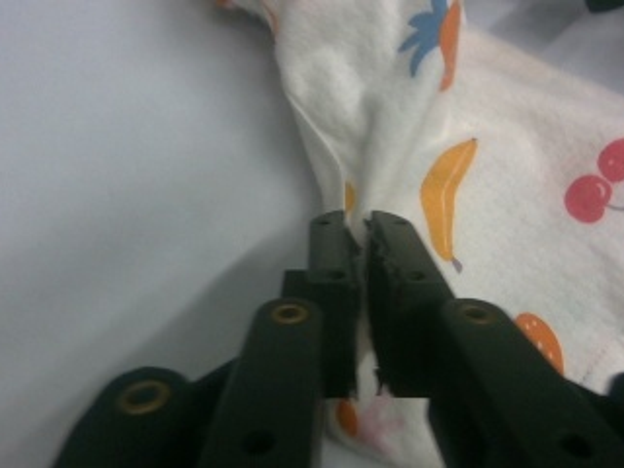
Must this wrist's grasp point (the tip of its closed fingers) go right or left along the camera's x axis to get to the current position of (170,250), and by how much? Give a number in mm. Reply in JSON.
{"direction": "left", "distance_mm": 51}

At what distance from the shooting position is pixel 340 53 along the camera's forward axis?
122 millimetres

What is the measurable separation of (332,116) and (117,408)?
90mm

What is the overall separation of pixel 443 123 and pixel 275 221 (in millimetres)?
66

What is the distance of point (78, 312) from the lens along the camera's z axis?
109 mm

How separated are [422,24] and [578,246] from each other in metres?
0.089

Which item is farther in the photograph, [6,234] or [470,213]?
[470,213]

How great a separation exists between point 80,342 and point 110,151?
5.6 centimetres

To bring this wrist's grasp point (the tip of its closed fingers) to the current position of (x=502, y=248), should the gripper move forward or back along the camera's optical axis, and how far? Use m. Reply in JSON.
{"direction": "forward", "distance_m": 0.020}

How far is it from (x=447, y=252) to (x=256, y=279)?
5.7cm

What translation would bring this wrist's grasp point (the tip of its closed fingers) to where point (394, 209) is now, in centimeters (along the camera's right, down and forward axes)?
(1.2, -1.4, 0.6)

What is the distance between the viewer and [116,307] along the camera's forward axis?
111 millimetres

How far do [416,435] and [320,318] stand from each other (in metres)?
0.046

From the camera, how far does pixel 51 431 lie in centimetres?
9.8

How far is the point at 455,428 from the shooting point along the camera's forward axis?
6.6 centimetres

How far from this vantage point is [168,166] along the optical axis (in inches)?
5.10

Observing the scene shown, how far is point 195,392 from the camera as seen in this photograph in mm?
61

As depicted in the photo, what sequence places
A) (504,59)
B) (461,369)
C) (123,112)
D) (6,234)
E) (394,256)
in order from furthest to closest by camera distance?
(504,59) → (123,112) → (6,234) → (394,256) → (461,369)

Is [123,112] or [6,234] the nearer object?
[6,234]

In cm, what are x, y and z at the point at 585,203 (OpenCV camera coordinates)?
(9.8, -1.1, 14.9)

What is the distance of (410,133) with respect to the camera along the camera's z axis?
11.8 centimetres

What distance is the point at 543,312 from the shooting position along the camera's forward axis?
0.420 ft

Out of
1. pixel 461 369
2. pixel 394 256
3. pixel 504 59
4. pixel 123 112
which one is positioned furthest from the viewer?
pixel 504 59

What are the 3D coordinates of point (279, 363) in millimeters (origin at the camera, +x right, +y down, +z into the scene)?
(-5, 19, 61)

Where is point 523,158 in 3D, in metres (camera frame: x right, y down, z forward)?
(0.077, -0.027, 0.152)

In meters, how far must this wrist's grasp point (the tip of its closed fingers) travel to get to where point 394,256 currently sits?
0.028
